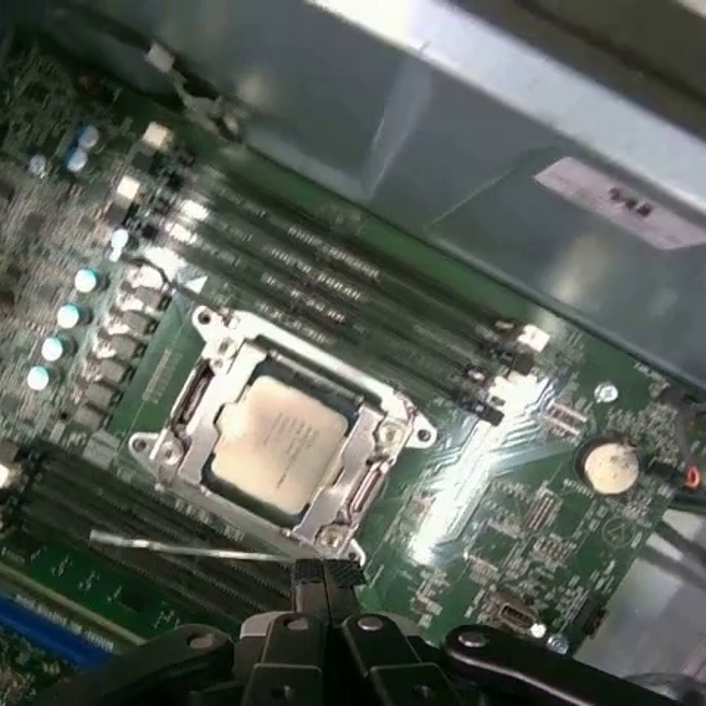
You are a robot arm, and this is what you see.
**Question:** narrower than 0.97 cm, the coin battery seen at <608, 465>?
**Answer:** no

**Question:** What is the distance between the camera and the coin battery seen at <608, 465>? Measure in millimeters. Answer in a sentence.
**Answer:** The estimated depth of the coin battery seen at <608, 465> from the camera is 216 mm.

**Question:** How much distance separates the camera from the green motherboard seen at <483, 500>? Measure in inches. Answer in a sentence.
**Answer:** From where the picture was taken, the green motherboard seen at <483, 500> is about 8.9 in away.

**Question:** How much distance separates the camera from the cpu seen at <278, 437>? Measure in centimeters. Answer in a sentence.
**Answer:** From the lens, the cpu seen at <278, 437> is about 21.8 cm away.

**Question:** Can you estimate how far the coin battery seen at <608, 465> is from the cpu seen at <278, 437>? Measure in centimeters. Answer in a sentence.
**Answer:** The estimated distance from the coin battery seen at <608, 465> to the cpu seen at <278, 437> is 12.3 cm.

